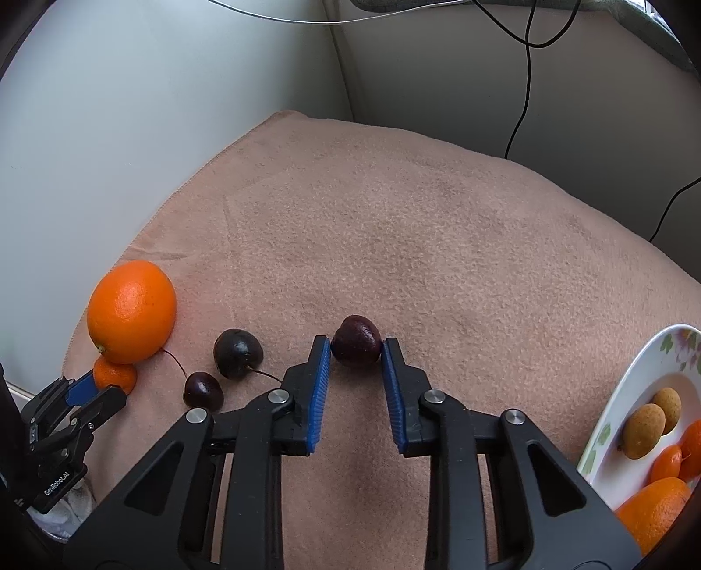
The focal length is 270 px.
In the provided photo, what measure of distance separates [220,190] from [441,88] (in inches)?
11.14

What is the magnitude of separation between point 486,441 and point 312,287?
11.6 cm

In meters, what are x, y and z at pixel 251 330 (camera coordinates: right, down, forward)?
(-0.057, 0.030, 0.144)

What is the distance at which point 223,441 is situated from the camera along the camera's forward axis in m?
0.062

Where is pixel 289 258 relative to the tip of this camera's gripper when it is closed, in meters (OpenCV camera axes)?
(-0.040, -0.049, 0.036)

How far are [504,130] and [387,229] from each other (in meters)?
0.238

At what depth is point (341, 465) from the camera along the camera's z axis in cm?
10.1

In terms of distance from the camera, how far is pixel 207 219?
20.5 cm

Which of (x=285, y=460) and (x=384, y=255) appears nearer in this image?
(x=285, y=460)

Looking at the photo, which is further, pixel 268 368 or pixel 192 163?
pixel 192 163

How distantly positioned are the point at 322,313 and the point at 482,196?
12.5cm

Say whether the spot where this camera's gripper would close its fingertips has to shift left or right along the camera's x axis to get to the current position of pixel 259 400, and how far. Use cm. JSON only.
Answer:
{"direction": "left", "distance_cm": 3.0}

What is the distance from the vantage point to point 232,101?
230 millimetres

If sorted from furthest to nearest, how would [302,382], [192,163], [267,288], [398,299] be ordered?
[192,163] > [267,288] > [398,299] > [302,382]

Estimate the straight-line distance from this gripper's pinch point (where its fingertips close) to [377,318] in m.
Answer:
0.020

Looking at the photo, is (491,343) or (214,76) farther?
(214,76)

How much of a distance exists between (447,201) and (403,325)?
8.8 cm

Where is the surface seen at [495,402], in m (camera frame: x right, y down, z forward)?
(0.065, 0.057, 0.100)

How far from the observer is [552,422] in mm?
87

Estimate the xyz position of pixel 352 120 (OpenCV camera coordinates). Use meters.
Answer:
(0.000, -0.265, 0.402)

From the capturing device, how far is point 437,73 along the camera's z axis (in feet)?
0.813

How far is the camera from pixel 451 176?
0.563 ft

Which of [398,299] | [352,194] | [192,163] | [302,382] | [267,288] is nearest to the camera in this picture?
[302,382]

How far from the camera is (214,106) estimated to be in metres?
0.217

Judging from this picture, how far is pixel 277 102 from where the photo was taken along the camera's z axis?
278 mm

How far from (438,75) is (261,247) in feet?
0.953

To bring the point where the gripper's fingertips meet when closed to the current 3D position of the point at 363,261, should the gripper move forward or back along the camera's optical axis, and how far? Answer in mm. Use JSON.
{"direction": "forward", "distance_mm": 23}
